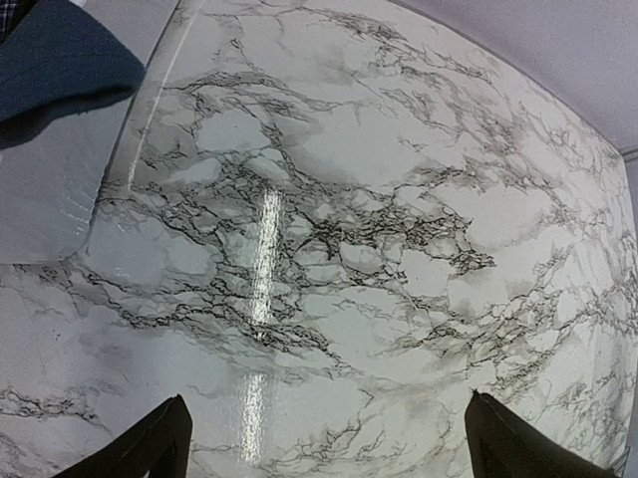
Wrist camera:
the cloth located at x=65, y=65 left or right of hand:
Left
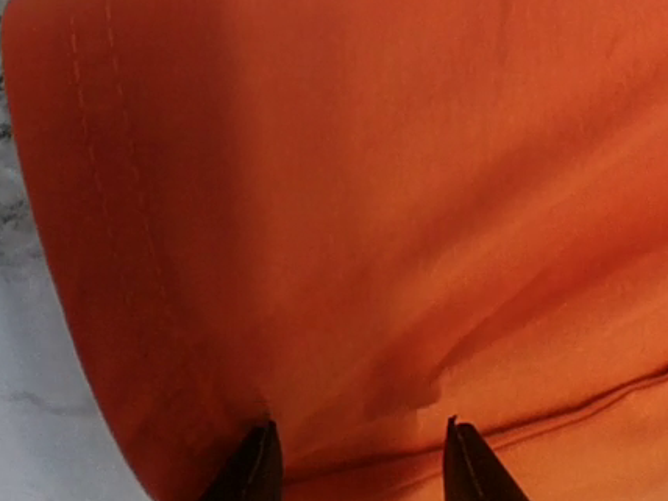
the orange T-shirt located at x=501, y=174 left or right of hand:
Right
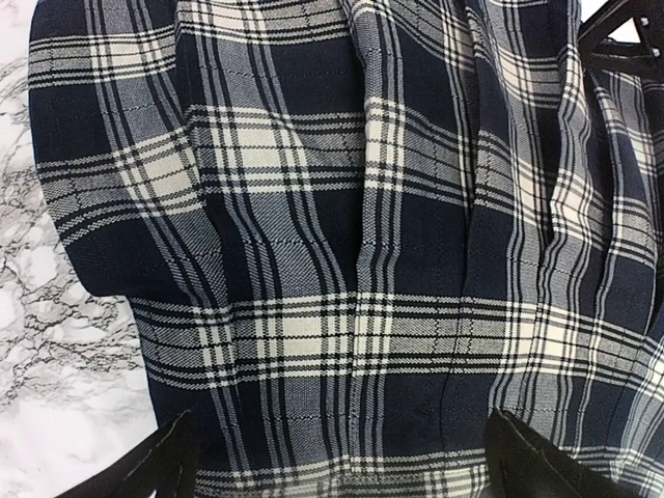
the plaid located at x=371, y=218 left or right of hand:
Right
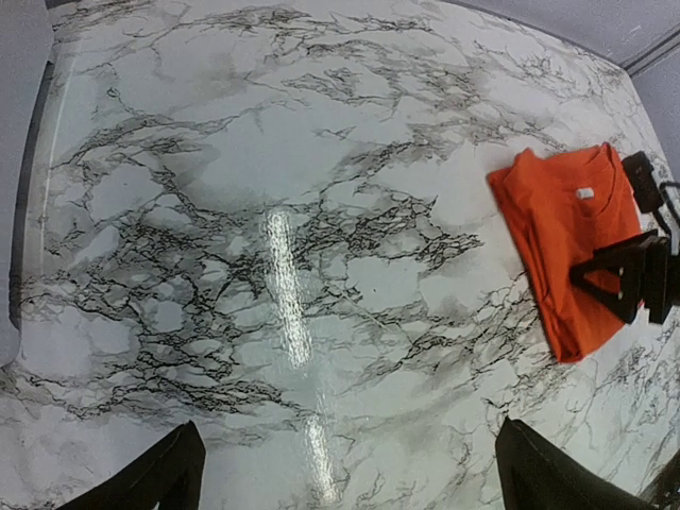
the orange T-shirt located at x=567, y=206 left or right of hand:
Right
